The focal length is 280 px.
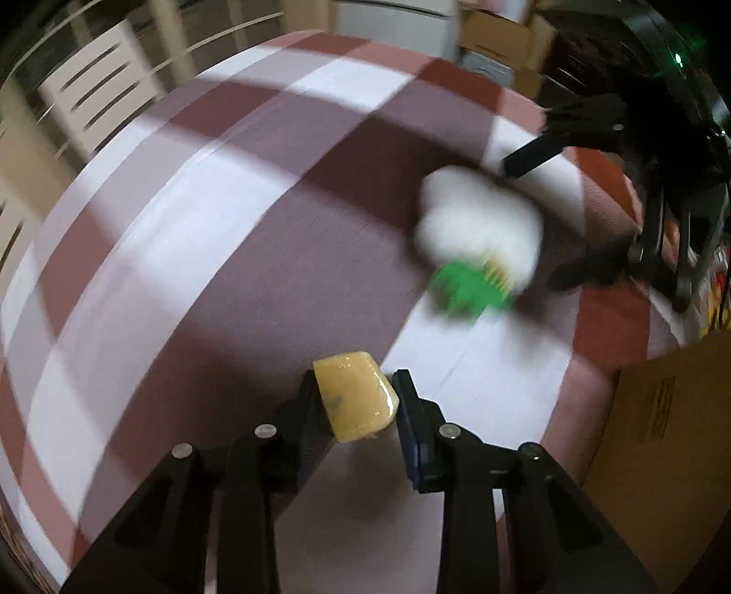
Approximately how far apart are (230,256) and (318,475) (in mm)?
121

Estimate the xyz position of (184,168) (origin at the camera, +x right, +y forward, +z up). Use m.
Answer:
(-0.135, 0.168, 0.106)

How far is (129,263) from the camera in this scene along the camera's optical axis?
5.50 inches

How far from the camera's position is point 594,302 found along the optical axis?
145 millimetres

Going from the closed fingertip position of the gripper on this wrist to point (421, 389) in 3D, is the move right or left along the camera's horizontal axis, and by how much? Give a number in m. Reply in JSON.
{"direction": "right", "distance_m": 0.029}

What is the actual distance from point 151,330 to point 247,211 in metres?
0.09

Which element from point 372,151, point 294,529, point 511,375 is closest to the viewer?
point 294,529

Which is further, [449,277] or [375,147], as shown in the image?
[375,147]

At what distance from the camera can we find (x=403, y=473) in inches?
4.37

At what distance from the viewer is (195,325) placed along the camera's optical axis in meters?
0.13

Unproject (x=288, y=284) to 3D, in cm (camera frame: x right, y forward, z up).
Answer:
(-3.5, 13.9, 1.1)

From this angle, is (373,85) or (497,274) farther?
(373,85)

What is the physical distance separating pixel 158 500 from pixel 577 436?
7.84 inches

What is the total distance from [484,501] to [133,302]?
19.2cm

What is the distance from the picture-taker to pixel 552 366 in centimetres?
13.0

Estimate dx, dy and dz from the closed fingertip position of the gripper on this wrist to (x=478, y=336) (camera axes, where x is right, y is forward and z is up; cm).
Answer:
(6.1, 0.3, 1.9)

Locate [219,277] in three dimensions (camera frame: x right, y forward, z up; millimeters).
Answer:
(-75, 139, 15)

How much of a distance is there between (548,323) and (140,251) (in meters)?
0.26

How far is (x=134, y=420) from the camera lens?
0.11m

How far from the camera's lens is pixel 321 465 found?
111mm

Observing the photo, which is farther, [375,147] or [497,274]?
[375,147]

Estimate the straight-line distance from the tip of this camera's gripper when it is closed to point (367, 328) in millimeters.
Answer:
24

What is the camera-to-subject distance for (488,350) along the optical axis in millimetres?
132

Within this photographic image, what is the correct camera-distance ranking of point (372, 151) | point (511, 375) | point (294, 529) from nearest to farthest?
point (294, 529)
point (511, 375)
point (372, 151)

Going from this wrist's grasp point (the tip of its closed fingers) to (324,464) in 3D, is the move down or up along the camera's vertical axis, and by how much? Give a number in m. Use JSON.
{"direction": "down", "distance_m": 0.037}

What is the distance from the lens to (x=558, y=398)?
12.4cm
